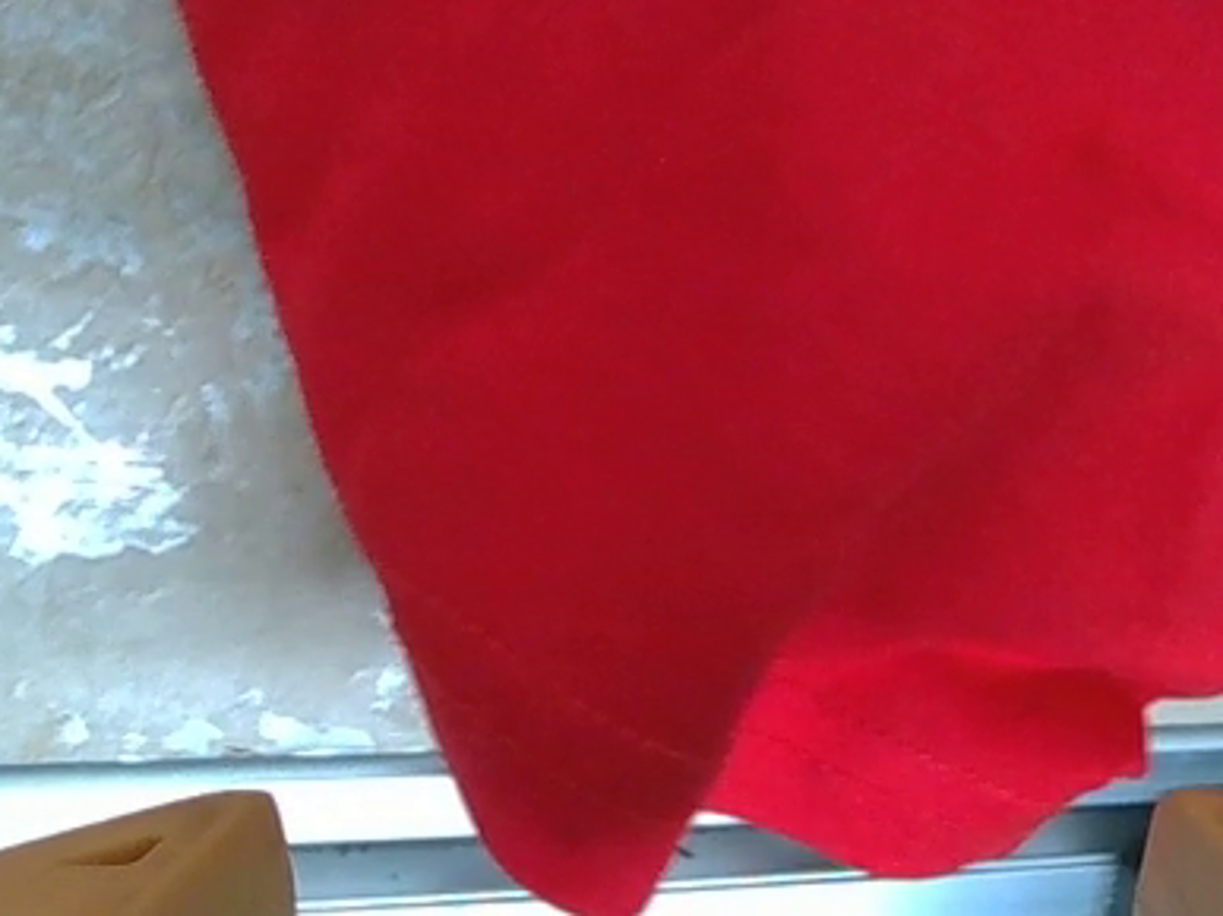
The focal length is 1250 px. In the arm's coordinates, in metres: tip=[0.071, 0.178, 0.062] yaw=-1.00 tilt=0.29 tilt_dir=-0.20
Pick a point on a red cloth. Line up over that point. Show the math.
Red cloth: pixel (911, 156)
Where the gripper would land: (638, 606)
Offset right in the picture ~ 0.031 m
Offset up in the picture ~ 0.048 m
Picture right, in the arm's axes = (cos(yaw), sin(yaw)) = (cos(-1.00), sin(-1.00)) = (0.540, -0.841)
Picture up, in the arm's axes = (-sin(yaw), cos(yaw)) = (0.841, 0.540)
Move = offset right * picture right + offset up * picture up = 0.031 * (0.540, -0.841) + 0.048 * (0.841, 0.540) = (0.057, 0.000) m
Target = tip + move = (0.071, 0.178) + (0.057, 0.000) = (0.128, 0.178) m
Length of the move = sqrt(0.057**2 + 0.000**2) = 0.057 m
Lined up already (within 0.02 m)? 0.057 >= 0.02, so no
